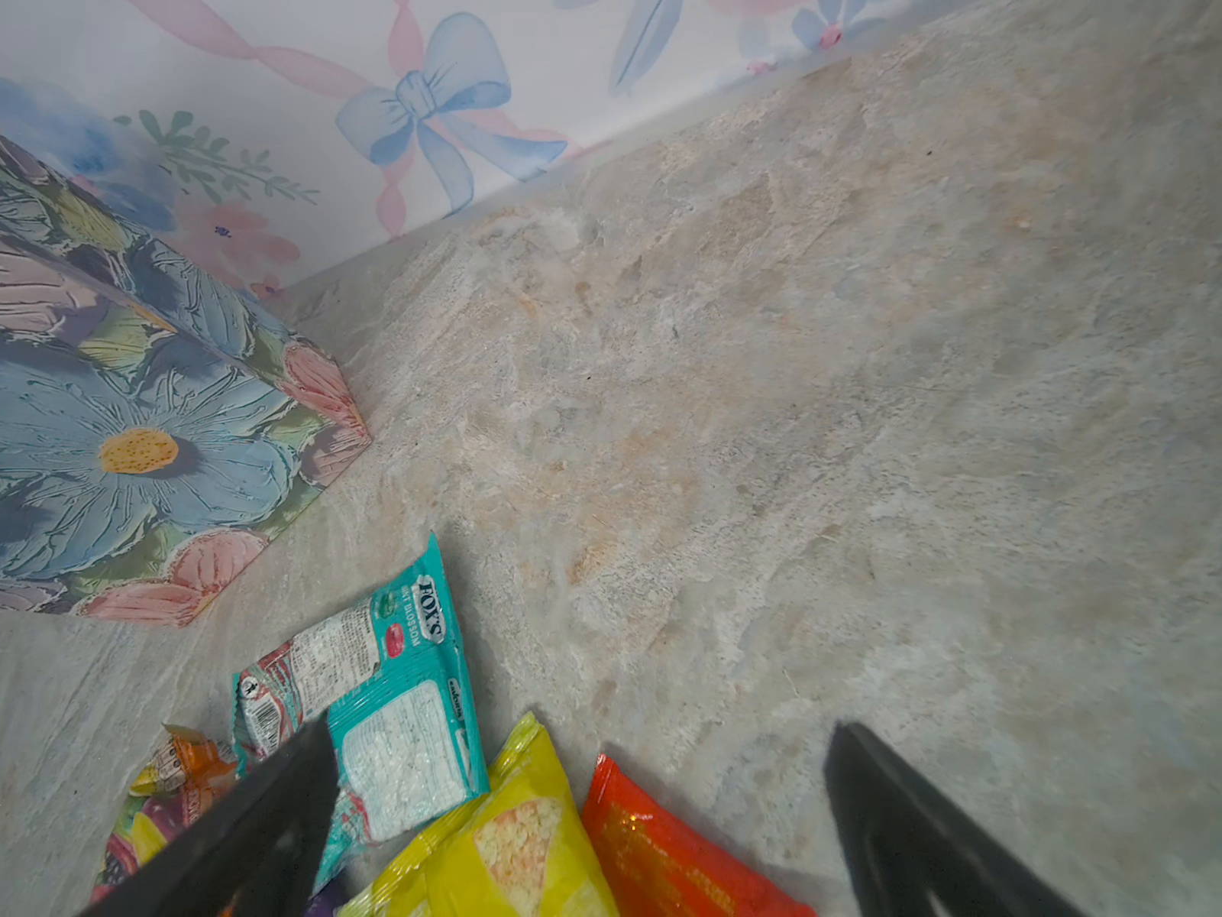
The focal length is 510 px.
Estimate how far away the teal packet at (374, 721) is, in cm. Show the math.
Physical span ≈ 12.5 cm
Opposite edges: (318, 622), (429, 819)
Span in pixels = √((429 - 318)² + (819 - 622)²) = 226 px
Distance = focal length · physical span / span in pixels = 510 · 12.5 / 226 = 28.2 cm
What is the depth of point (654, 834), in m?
0.223
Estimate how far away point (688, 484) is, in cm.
28.2
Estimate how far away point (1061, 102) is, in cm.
26.8
